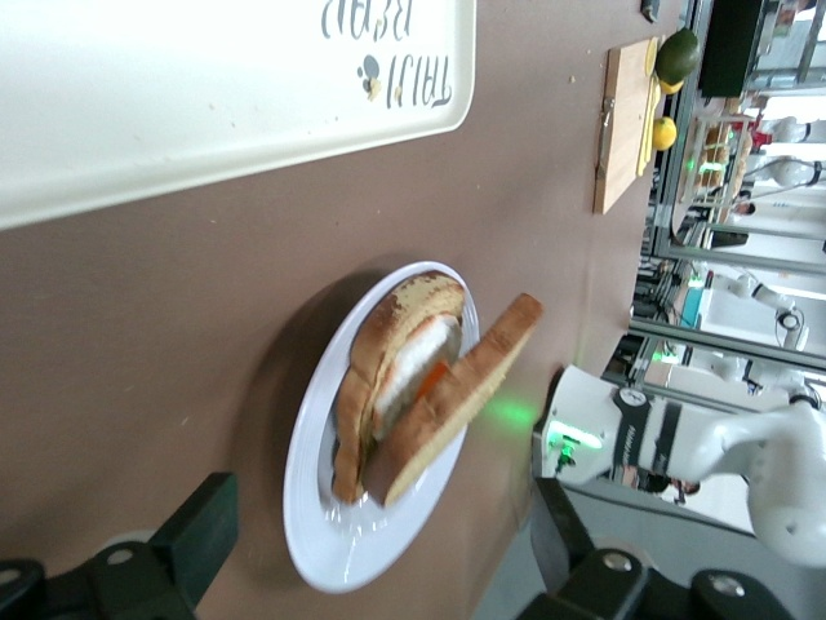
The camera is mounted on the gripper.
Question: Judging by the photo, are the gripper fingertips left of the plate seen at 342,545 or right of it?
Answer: Right

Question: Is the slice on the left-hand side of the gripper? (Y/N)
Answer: N

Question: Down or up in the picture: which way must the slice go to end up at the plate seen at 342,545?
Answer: Down

